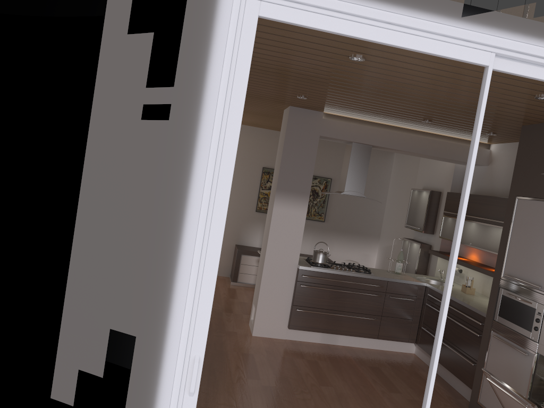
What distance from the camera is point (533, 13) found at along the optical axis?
2.03 meters

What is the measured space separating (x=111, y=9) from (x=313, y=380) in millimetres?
3813

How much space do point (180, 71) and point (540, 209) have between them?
3.42 metres

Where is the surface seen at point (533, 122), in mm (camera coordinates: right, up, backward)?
(2286, 712, -4116)

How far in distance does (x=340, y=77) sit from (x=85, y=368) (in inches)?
107

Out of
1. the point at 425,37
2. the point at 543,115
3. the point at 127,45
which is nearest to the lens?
the point at 127,45

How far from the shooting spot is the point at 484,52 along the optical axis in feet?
6.71

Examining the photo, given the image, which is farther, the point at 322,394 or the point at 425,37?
the point at 322,394

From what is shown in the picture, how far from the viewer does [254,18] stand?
1892 mm

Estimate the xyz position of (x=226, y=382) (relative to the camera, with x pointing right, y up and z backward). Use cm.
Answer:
(-41, -158, -418)

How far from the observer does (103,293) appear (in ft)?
6.10

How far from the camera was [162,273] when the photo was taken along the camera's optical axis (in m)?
1.89

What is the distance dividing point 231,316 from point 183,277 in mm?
4371

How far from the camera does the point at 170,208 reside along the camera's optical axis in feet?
6.14

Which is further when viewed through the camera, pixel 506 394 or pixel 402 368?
pixel 402 368

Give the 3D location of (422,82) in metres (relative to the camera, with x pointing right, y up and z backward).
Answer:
(1.07, 0.87, -3.37)

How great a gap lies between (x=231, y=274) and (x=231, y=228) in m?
0.80

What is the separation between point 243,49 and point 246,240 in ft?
21.8

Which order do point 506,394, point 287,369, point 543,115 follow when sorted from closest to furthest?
1. point 506,394
2. point 543,115
3. point 287,369

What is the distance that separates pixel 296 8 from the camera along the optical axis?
1.91m

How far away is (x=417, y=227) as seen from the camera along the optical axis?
670 centimetres

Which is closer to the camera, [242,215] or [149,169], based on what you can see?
[149,169]

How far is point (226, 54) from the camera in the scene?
186 centimetres
